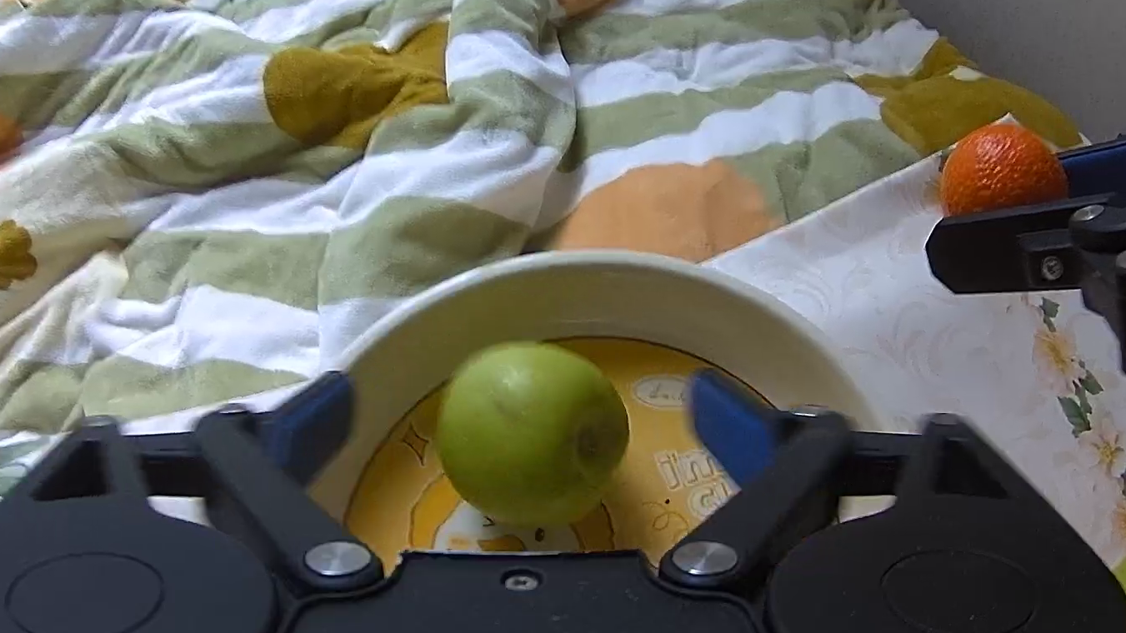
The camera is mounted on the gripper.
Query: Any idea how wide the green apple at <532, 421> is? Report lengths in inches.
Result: Around 2.0 inches
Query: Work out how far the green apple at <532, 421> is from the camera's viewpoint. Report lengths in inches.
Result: Around 6.0 inches
